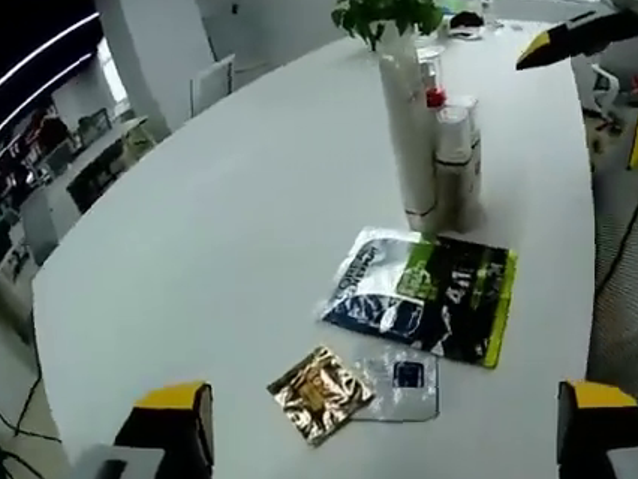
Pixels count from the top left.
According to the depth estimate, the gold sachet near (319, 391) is 0.224 meters from the camera.
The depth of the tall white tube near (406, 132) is 0.223 meters.
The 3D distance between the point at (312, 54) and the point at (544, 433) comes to 1.585 meters.
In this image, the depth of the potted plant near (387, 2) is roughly 0.785 meters.
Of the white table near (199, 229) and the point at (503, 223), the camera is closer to the point at (503, 223).
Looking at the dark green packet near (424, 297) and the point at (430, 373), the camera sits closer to the point at (430, 373).
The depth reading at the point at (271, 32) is 2.682 meters.
